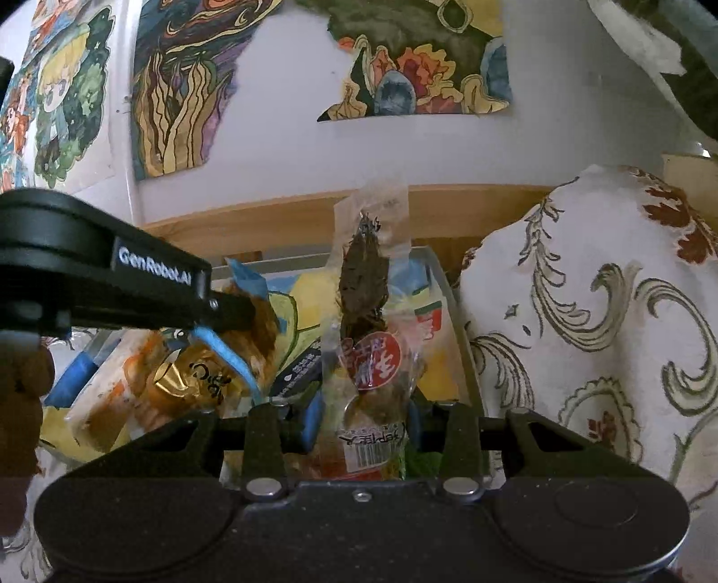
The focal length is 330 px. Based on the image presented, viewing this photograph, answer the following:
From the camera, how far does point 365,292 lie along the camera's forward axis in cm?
13.8

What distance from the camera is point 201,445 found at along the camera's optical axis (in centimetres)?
6.8

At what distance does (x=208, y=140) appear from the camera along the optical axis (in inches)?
14.58

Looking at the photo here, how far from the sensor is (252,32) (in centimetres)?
30.6

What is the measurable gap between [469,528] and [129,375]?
26.8cm

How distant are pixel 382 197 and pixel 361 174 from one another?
0.832 ft

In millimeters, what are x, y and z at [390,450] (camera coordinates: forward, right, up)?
(125, 11, -56)

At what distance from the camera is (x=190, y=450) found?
0.214 ft

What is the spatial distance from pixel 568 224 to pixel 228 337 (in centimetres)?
23.9

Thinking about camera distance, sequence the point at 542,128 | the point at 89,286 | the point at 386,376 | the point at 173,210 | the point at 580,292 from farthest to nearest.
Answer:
the point at 173,210 → the point at 542,128 → the point at 580,292 → the point at 386,376 → the point at 89,286

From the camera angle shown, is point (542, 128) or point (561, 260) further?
point (542, 128)

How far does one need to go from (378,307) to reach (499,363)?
10.7cm

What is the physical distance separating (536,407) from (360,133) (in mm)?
343

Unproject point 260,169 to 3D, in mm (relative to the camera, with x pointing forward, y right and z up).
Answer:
(384, -129, 176)

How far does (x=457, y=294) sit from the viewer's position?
0.868 ft

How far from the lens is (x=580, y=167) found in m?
0.34

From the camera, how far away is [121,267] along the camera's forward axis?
2.88 inches

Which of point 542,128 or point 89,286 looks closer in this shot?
point 89,286

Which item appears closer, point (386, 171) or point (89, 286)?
point (89, 286)

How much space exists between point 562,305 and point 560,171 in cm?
27.2

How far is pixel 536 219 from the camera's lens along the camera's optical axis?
0.23 m

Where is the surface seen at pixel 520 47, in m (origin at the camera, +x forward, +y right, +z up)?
(0.291, 0.199, 0.331)

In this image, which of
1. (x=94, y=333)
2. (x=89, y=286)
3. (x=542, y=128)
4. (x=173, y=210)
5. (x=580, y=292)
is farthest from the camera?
(x=173, y=210)
